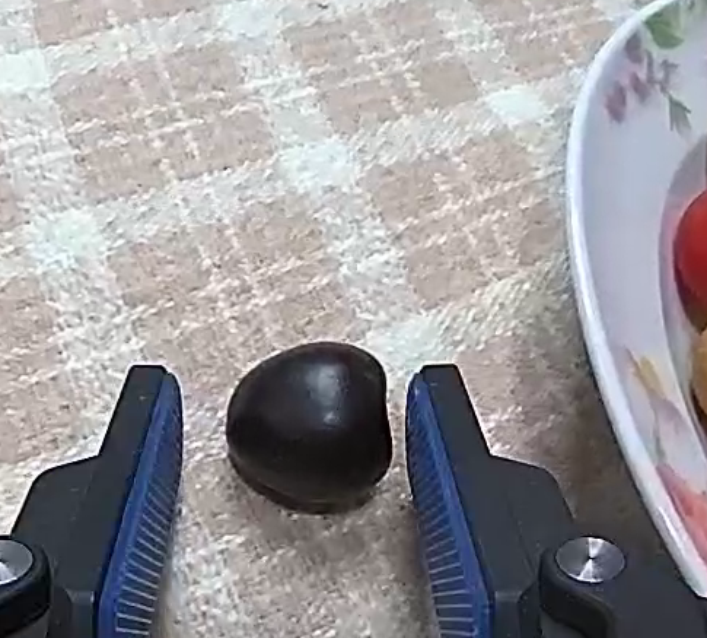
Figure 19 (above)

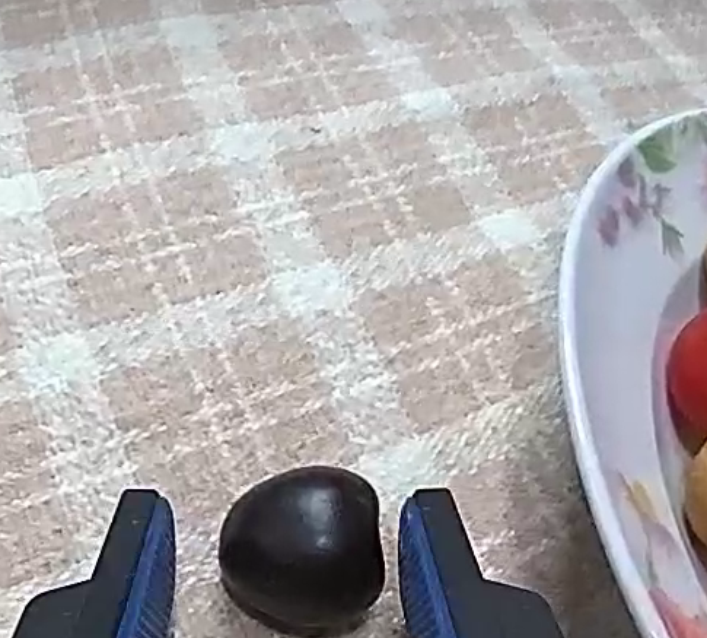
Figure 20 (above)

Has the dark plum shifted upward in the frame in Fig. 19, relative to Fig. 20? Yes
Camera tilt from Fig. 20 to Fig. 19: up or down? Down
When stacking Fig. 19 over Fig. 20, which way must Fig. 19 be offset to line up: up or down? Down
